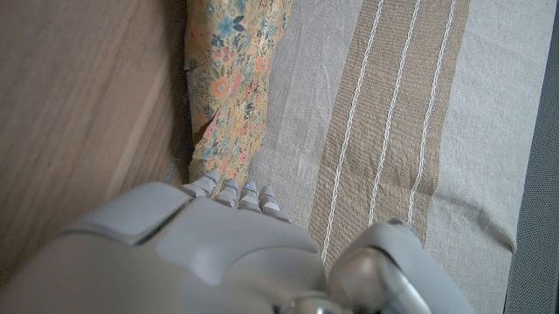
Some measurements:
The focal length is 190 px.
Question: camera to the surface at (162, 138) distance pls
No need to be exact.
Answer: From the lens, the surface at (162, 138) is about 20 cm away.

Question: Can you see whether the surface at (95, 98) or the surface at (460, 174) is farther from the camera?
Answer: Comparing the surface at (460, 174) and the surface at (95, 98), the more distant object is the surface at (460, 174).

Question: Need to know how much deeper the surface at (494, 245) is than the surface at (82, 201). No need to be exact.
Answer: How much farther the surface at (494, 245) is than the surface at (82, 201) from the camera: 41 cm.

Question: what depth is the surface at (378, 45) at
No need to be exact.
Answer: In this image, the depth of the surface at (378, 45) is roughly 57 cm.

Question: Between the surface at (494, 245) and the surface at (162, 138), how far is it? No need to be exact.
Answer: The real-world distance between the surface at (162, 138) and the surface at (494, 245) is approximately 82 cm.

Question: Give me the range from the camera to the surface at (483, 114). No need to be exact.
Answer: The distance between the lens and the surface at (483, 114) is 57 cm.

